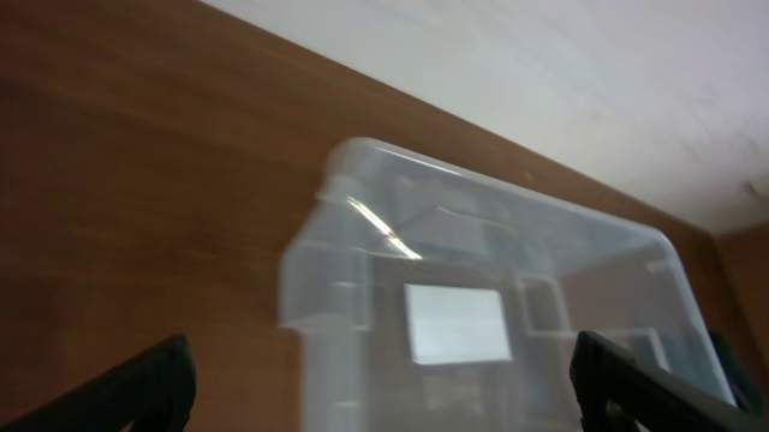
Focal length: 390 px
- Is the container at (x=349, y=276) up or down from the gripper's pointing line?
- Down.
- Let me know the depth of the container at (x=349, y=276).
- 18.4cm.
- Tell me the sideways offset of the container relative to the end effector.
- Left: 1.7cm.
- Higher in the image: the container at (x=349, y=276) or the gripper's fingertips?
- The container at (x=349, y=276).
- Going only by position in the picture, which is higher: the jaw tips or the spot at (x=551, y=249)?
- The spot at (x=551, y=249).
